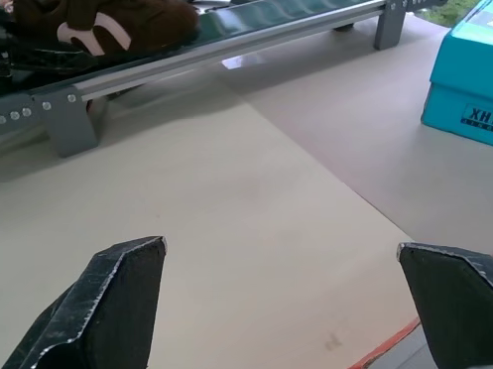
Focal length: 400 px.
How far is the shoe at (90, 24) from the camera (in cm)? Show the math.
Actual size ≈ 14.9 cm
Endpoints: (17, 24), (197, 24)
Size in the image = 197 - 17 = 180 px
Depth = focal length × actual size / size in the image = 400 × 14.9 / 180 = 33.1 cm
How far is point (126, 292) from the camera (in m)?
0.073
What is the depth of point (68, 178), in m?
0.344
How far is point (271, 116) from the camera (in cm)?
41.4
